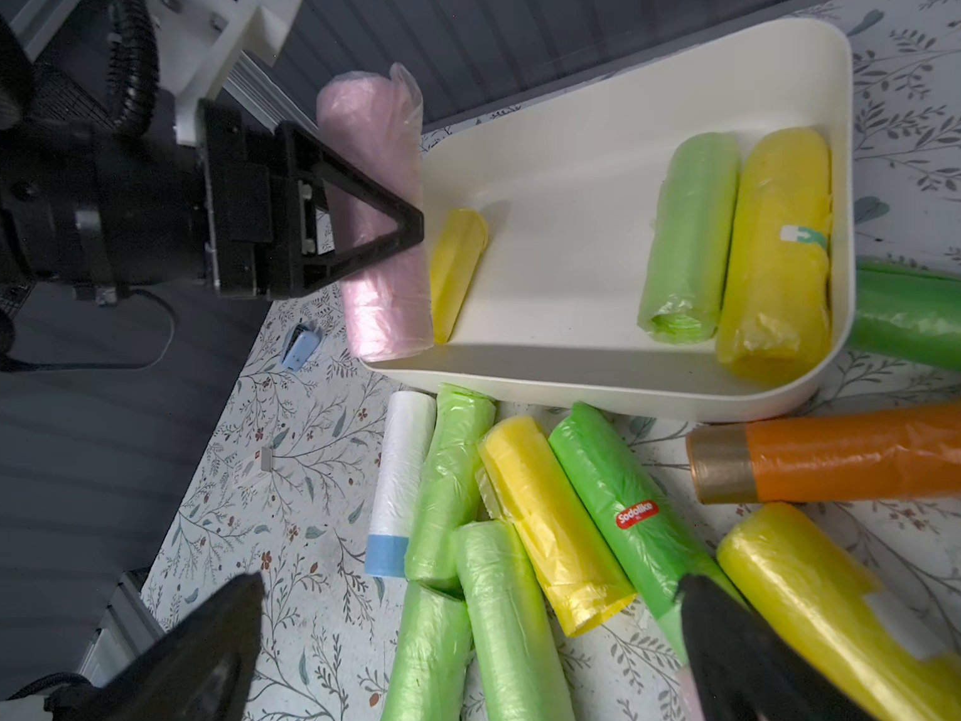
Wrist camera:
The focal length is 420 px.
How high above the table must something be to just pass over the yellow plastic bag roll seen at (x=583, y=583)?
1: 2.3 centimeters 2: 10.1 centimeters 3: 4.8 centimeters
3
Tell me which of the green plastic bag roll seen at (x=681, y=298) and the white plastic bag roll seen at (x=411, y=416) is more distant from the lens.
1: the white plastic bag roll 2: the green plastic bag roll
1
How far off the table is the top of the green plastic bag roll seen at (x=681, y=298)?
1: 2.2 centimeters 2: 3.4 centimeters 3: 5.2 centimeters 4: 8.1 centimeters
3
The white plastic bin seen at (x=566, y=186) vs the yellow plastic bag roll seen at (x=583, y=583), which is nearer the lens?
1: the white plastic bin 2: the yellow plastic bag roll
2
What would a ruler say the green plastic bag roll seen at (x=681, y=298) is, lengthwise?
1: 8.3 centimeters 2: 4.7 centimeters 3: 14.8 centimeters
3
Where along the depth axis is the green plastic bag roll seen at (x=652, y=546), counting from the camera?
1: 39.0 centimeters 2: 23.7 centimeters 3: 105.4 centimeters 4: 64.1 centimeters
2
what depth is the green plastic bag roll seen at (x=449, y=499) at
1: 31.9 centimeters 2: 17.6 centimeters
1
